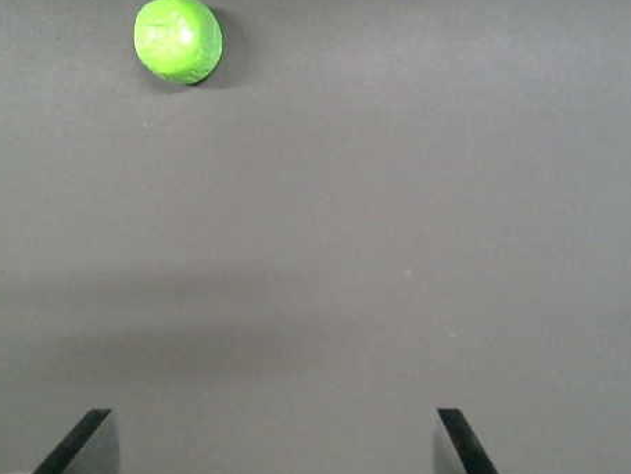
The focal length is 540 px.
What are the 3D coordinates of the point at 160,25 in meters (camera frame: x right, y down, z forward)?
(-0.129, -0.176, 0.442)

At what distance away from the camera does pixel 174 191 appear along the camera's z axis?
0.544 m

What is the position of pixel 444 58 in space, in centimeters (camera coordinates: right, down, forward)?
(12.4, -17.2, 51.9)

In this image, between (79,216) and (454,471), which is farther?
(79,216)

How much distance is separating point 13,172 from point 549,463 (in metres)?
0.668

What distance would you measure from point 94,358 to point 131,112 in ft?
0.886

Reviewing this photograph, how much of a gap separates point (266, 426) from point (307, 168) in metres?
0.293

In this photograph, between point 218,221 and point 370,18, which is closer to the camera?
point 370,18

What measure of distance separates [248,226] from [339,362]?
0.585ft

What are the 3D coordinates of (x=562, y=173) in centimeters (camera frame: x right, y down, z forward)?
(24.8, -6.4, 54.4)

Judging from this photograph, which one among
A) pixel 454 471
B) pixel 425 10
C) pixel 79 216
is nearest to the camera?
pixel 454 471

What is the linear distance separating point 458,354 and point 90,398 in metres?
0.411

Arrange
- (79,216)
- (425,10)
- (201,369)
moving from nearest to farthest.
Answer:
(425,10)
(79,216)
(201,369)

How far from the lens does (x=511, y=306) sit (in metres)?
0.574

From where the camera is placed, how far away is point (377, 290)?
0.569 metres

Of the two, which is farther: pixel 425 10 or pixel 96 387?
pixel 96 387

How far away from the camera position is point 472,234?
0.557 m

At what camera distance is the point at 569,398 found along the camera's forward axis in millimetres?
598

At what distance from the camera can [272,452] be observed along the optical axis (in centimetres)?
61.0

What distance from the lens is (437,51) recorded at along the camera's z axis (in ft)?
1.699

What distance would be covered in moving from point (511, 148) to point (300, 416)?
364 millimetres

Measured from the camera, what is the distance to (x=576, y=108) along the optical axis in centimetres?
53.1

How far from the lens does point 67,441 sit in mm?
128
